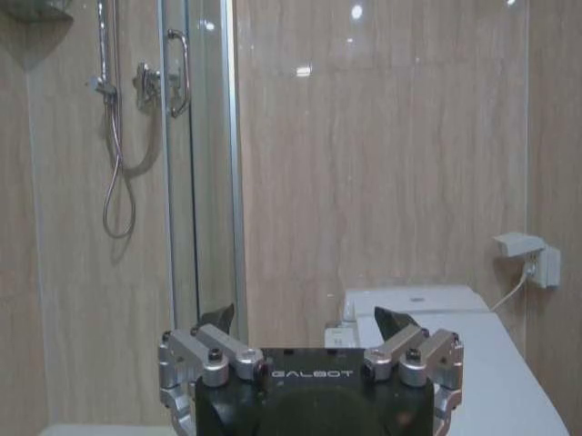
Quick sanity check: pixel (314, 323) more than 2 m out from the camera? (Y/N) N
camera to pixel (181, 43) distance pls 0.793 m
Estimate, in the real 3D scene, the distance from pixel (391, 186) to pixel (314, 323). 0.496 m
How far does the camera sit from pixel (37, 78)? 1.224 m
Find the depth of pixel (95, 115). 1.203 m
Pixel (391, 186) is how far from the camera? 1.118 m
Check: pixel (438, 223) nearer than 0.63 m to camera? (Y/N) N
